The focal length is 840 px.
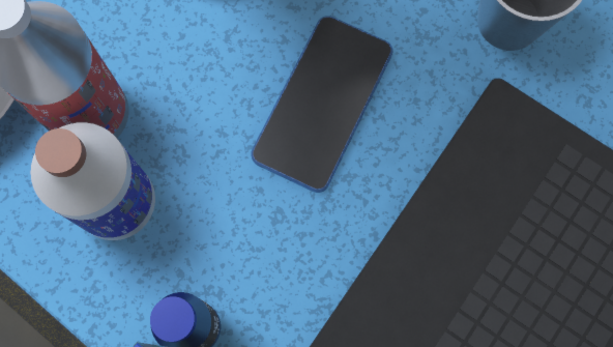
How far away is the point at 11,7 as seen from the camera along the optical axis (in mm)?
515

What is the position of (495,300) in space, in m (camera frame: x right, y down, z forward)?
(0.153, 0.103, 0.679)

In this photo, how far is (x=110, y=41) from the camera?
2.435ft

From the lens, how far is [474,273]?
0.684m

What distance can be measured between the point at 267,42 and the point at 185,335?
28.9 centimetres

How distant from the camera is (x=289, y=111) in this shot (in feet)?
2.360

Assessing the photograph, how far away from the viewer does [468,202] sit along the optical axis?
698 millimetres

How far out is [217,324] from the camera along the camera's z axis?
663 mm

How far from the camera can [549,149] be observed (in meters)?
0.708

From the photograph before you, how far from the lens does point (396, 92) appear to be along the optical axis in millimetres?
732

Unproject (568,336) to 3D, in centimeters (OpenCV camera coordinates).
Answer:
(21.0, 13.0, 67.2)

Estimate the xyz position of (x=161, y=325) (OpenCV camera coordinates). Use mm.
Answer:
(-98, 103, 568)

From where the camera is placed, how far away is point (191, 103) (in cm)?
72.9

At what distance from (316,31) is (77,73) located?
0.774 feet
